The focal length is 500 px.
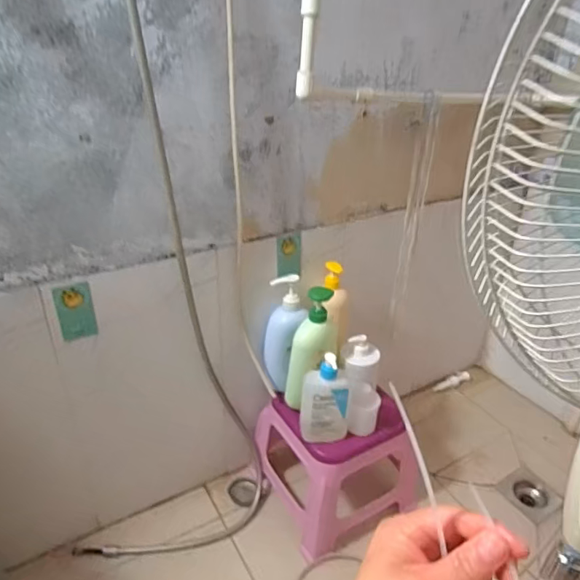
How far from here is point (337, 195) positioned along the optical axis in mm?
1060

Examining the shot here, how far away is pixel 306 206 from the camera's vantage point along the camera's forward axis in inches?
40.41

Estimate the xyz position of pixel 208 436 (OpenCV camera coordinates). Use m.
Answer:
(-0.199, 0.354, 1.200)

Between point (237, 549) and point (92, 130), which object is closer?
point (92, 130)

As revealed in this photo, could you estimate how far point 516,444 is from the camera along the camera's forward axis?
1408mm

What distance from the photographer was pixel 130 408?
1046 millimetres

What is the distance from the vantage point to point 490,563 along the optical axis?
279 millimetres

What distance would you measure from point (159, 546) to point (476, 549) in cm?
99.4

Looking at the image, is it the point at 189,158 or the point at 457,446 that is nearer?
the point at 189,158

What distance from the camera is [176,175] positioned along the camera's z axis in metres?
0.843

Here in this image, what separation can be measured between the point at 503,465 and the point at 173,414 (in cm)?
89.0

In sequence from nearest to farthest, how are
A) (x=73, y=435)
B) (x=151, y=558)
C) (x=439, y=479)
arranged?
(x=73, y=435)
(x=151, y=558)
(x=439, y=479)

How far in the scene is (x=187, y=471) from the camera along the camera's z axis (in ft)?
3.937

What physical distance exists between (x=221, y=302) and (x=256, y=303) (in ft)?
0.293

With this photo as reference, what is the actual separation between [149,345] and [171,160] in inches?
14.80

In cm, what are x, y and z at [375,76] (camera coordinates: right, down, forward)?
(16.9, -42.2, 97.9)

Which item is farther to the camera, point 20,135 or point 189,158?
point 189,158

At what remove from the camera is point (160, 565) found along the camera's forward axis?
3.481 ft

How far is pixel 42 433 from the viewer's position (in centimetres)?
91.9

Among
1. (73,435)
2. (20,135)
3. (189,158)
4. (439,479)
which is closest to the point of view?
(20,135)

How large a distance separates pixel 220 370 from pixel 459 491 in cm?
71.7

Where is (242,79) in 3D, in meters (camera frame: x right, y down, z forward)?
(-0.080, -0.354, 0.831)

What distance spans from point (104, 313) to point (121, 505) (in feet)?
1.635
